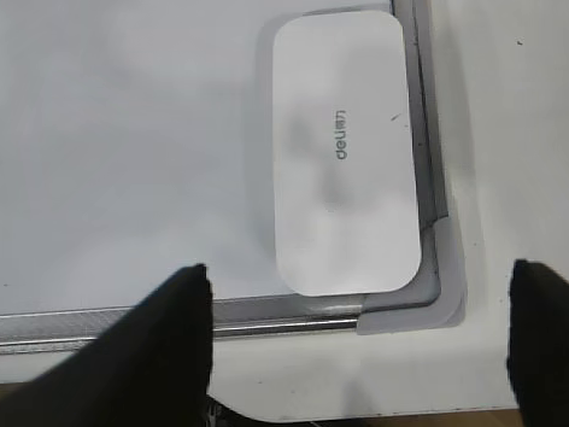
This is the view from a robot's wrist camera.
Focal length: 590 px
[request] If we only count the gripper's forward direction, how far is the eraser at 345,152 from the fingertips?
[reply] 13.3 centimetres
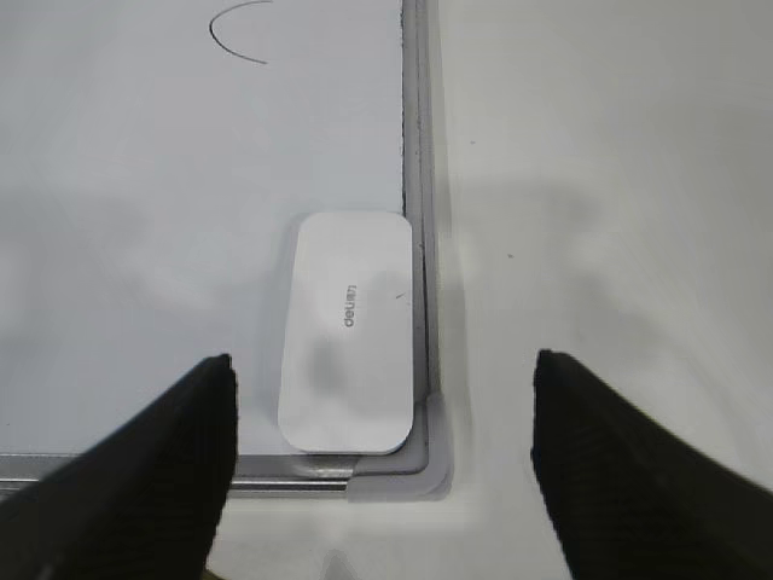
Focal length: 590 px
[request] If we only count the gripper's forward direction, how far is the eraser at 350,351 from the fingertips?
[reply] 13.4 centimetres
